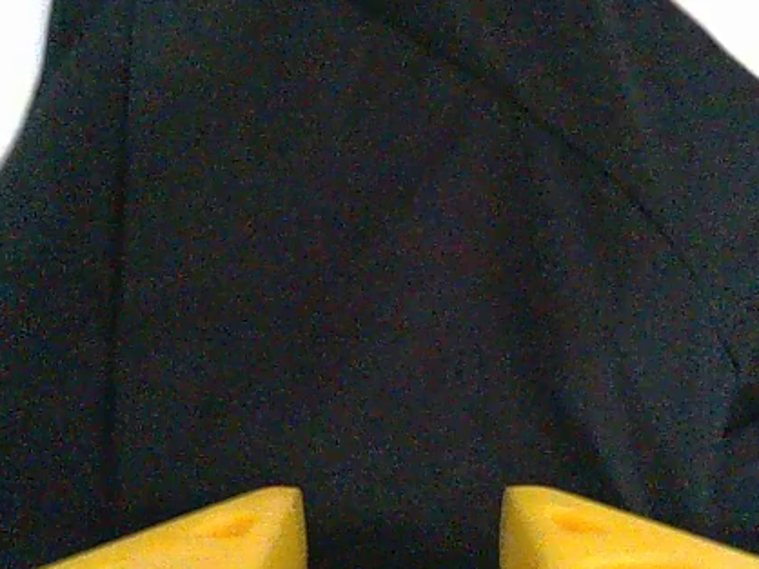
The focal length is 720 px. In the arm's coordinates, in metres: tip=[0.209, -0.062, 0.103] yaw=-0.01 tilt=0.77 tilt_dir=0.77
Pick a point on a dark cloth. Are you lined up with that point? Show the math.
Dark cloth: pixel (353, 186)
Where the gripper would land, going straight down: (189, 429)
Gap right in the image ≈ 0.042 m
Gap up in the image ≈ 0.059 m
Image right, in the arm's axes = (cos(yaw), sin(yaw)) = (cos(-0.01), sin(-0.01)) = (1.000, -0.010)
Image up, in the arm's axes = (-sin(yaw), cos(yaw)) = (0.010, 1.000)
Move = gap right * image right + gap up * image up = 0.042 * (1.000, -0.010) + 0.059 * (0.010, 1.000) = (0.043, 0.059) m
New position = tip + move = (0.209, -0.062) + (0.043, 0.059) = (0.252, -0.003) m
Distance to move = sqrt(0.043^2 + 0.059^2) = 0.073 m
Lined up (within 0.02 m)? 0.073 >= 0.02, so no
